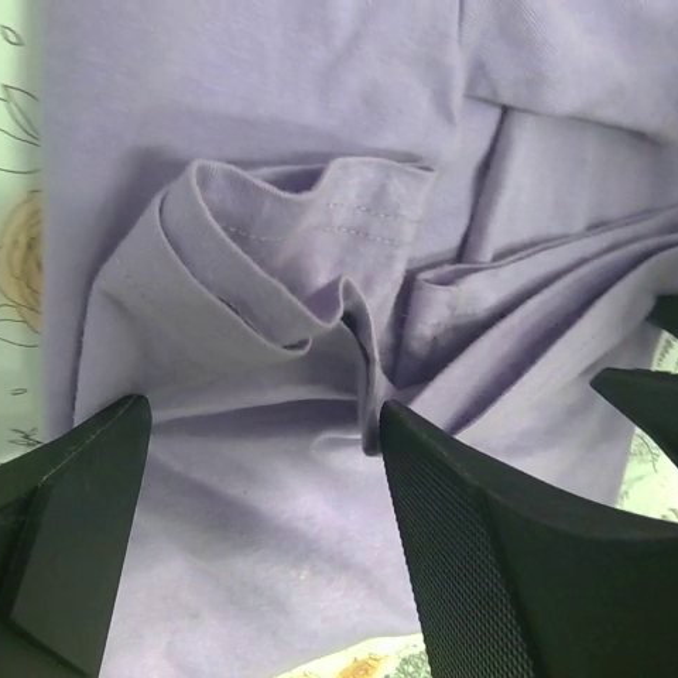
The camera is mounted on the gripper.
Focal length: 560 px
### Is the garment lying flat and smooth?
No, it is rumpled, with several folds and creases.

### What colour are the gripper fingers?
Black or very dark grey

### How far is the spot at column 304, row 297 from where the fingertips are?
33 mm

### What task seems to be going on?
Handling or folding a piece of clothing

